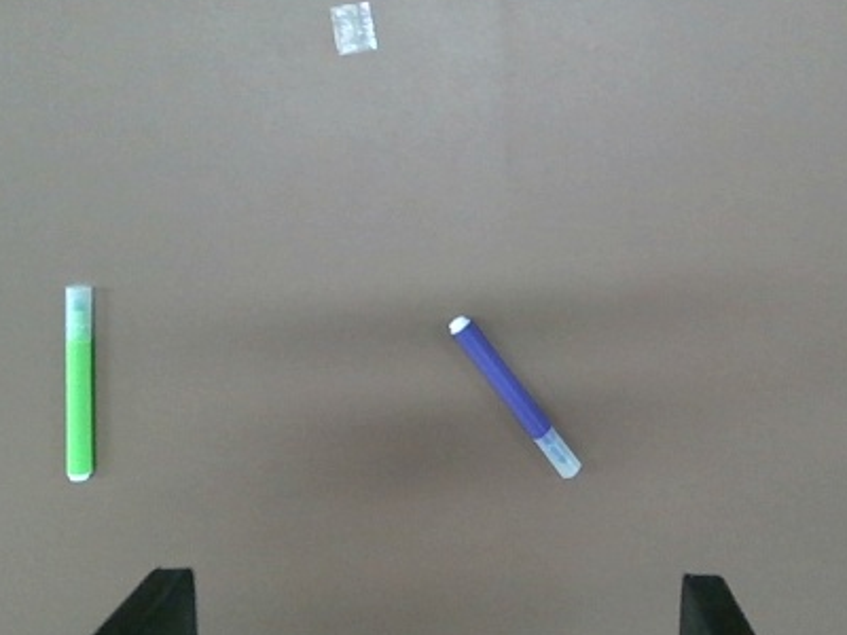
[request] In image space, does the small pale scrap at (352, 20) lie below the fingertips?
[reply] no
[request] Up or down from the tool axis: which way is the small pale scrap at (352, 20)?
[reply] up
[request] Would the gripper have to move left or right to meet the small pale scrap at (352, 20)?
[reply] left
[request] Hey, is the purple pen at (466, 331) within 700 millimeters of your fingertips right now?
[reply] yes
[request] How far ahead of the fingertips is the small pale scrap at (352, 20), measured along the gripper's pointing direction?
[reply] 37 centimeters
